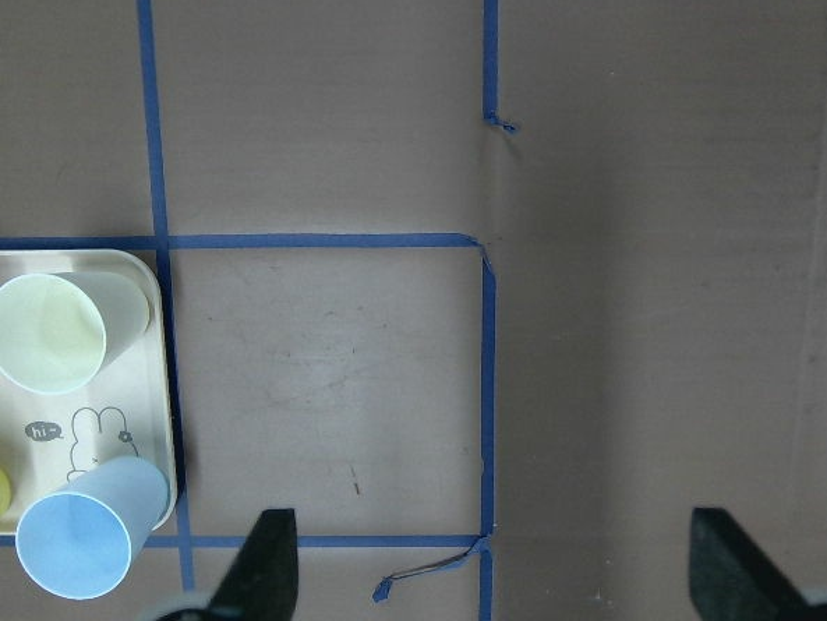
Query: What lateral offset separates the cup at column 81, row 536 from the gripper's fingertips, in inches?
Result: 11.1 in to the left
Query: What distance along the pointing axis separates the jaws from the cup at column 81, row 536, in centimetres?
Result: 29.0 cm
